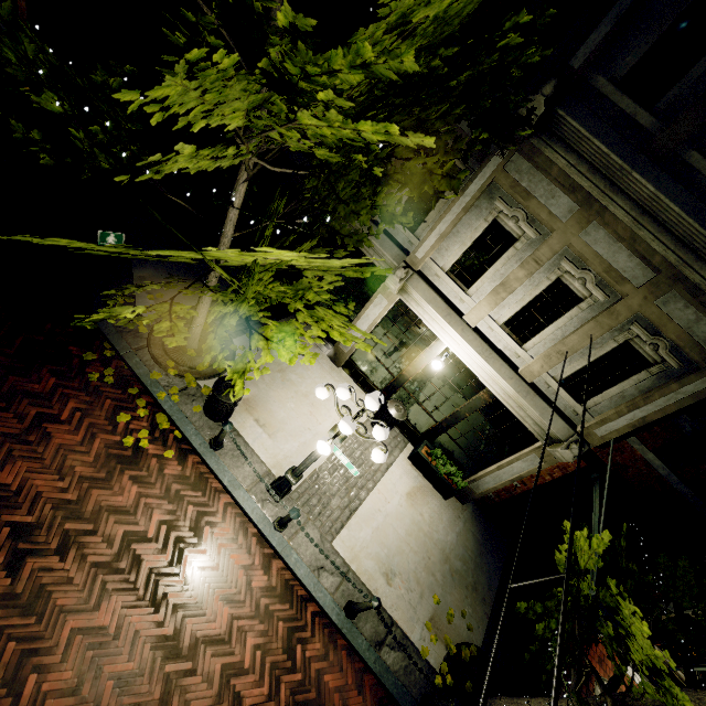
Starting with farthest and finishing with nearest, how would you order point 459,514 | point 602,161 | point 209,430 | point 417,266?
1. point 459,514
2. point 417,266
3. point 209,430
4. point 602,161

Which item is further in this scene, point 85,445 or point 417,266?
point 417,266

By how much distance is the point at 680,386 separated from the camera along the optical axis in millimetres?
5949

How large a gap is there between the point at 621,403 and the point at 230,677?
26.5ft

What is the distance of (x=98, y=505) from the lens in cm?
566

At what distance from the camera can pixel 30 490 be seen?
5355 mm

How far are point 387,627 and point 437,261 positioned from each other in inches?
275

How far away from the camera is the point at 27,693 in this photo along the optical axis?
4.25 metres

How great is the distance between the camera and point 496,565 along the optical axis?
8.84 m

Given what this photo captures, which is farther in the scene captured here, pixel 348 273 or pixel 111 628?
pixel 111 628

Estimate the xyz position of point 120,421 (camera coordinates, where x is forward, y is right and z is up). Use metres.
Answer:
(6.55, -4.31, -1.28)

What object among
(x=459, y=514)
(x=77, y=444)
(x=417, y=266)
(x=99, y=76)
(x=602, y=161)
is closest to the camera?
(x=99, y=76)

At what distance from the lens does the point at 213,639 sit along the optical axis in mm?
5410

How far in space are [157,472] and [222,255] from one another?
181 inches

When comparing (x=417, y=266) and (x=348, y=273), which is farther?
(x=417, y=266)

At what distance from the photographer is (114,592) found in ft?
16.9

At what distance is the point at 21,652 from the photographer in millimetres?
4418

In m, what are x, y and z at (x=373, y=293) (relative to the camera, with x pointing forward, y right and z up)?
(9.16, 0.53, 1.53)

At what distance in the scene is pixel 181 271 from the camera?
931 cm

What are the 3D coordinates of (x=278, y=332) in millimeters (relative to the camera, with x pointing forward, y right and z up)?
(4328, -913, 250)

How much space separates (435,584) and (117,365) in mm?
8125

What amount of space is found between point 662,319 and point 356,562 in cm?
700

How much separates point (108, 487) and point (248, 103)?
6134mm
